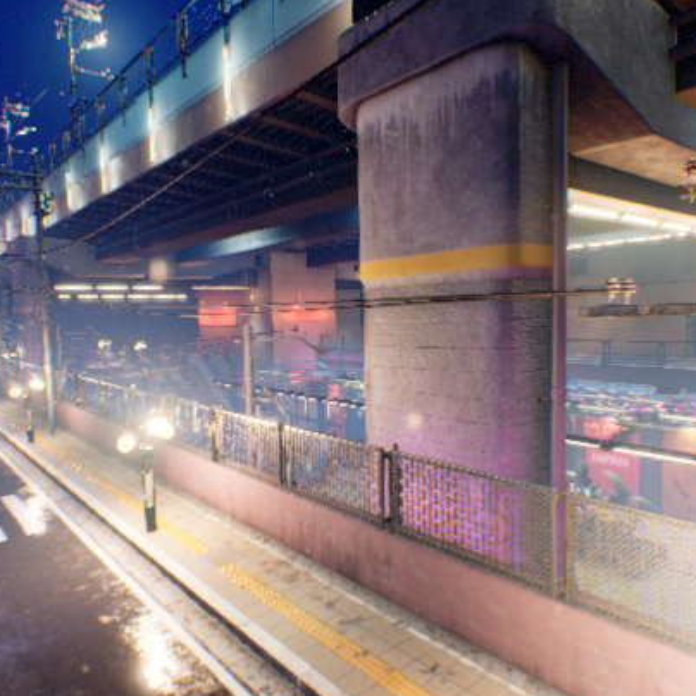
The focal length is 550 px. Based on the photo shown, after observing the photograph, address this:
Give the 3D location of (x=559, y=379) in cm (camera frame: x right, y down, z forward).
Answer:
(313, 48, 856)

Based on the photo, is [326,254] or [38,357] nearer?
[38,357]

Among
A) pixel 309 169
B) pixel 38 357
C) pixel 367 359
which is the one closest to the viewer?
pixel 367 359

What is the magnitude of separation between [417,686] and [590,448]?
1023 inches

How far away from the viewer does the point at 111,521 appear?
11.1m

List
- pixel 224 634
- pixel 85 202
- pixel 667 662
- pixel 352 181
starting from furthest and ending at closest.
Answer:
pixel 85 202, pixel 352 181, pixel 224 634, pixel 667 662

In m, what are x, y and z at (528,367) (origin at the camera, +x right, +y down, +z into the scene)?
(2.68, 0.30, 8.59)

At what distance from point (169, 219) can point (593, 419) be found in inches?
919

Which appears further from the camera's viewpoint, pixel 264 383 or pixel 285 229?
pixel 264 383

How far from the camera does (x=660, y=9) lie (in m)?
10.3

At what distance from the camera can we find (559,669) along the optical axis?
611 centimetres

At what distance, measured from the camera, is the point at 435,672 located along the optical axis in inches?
253

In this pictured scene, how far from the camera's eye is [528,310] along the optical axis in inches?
336

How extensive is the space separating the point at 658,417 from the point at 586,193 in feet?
29.7

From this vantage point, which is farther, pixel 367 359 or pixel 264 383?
pixel 264 383

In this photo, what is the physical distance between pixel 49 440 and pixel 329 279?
3045cm

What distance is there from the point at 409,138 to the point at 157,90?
12292 mm

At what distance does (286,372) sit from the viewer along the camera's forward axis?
31.1m

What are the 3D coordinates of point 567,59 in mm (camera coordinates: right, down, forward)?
(3080, -4102, 8189)

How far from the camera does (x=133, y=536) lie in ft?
33.8

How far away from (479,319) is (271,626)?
17.4ft

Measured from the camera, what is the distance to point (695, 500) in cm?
2608

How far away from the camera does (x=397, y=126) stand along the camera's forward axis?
30.9 feet
